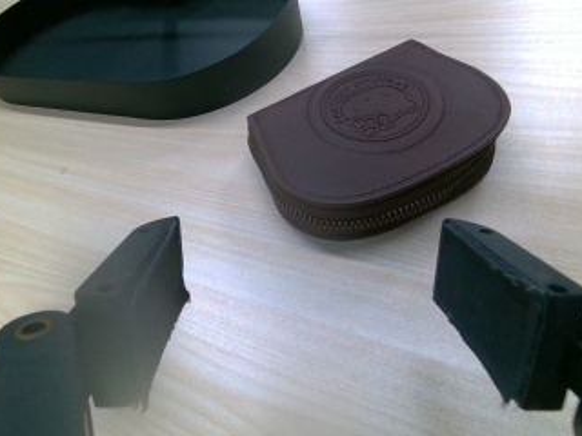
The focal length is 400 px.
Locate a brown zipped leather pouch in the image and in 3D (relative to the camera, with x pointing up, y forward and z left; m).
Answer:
(381,135), at (0.035, 0.167, -0.037)

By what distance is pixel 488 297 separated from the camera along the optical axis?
0.081m

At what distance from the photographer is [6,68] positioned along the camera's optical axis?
1.139ft

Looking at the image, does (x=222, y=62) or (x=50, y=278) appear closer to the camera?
(x=50, y=278)

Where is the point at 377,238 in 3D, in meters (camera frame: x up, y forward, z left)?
(-0.009, 0.169, -0.036)

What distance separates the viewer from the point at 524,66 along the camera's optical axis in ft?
0.696

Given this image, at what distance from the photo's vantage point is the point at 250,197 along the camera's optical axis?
0.645 ft

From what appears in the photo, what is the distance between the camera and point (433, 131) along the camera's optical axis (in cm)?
16.3

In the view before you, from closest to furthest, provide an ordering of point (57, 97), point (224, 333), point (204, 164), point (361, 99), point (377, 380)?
1. point (377, 380)
2. point (224, 333)
3. point (361, 99)
4. point (204, 164)
5. point (57, 97)

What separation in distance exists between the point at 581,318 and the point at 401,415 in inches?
3.10

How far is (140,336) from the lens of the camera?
0.236ft

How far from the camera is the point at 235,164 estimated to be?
0.212 meters

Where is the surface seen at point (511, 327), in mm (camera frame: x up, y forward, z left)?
(-20, 75, -41)

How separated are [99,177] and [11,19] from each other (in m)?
0.252

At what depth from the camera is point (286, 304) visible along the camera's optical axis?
0.160 meters

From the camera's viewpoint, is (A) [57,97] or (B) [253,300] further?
(A) [57,97]

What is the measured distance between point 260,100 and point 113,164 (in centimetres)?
9.8
